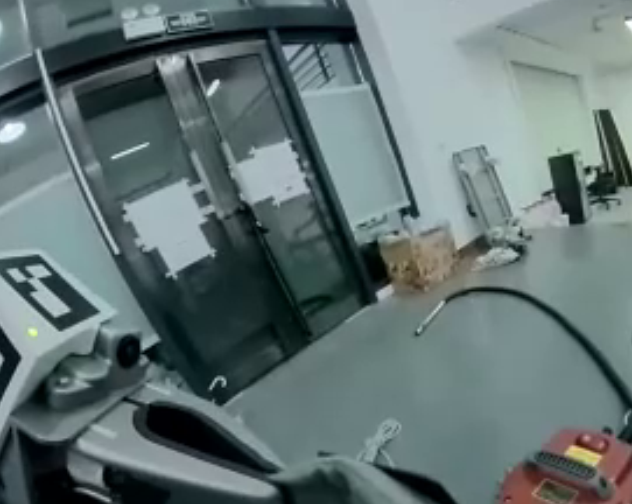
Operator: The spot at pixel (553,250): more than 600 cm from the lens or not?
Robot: no
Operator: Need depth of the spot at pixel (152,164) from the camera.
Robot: The spot at pixel (152,164) lies at roughly 254 cm from the camera.
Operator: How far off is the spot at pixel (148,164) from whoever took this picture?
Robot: From the viewpoint of this photo, the spot at pixel (148,164) is 252 cm away.
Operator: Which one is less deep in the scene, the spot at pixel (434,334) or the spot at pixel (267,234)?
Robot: Out of the spot at pixel (434,334) and the spot at pixel (267,234), closest to the camera is the spot at pixel (434,334).
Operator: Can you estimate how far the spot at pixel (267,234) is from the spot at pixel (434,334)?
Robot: distance from the spot at pixel (434,334) to the spot at pixel (267,234) is roughly 149 cm
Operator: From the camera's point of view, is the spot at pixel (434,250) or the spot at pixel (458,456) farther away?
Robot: When the spot at pixel (458,456) and the spot at pixel (434,250) are compared by camera distance, the farther is the spot at pixel (434,250).
